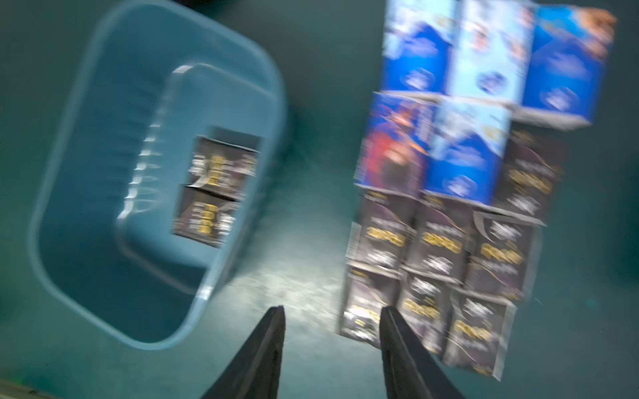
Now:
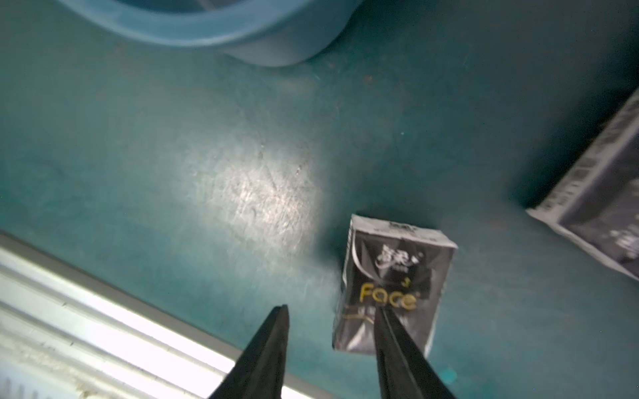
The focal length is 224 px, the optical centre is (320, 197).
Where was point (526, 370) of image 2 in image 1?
out of view
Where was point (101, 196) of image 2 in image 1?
[134, 376]
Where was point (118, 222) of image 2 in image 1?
[144, 388]
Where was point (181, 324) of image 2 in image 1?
out of view
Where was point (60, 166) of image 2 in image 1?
[113, 367]
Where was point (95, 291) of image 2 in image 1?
out of view
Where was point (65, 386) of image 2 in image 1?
out of view
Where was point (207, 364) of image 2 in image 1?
out of view
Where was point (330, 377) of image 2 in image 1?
out of view
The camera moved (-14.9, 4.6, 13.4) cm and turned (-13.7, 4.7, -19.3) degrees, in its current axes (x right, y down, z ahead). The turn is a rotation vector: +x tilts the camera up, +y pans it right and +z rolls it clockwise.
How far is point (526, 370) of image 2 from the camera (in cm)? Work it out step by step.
Match in image 1: out of view, so can't triangulate
Estimated depth: about 13.4 cm
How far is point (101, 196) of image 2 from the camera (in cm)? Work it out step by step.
Match in image 1: (134, 376)
Lens distortion: small, but non-square pixels can throw off triangulation
Estimated depth: about 13.4 cm
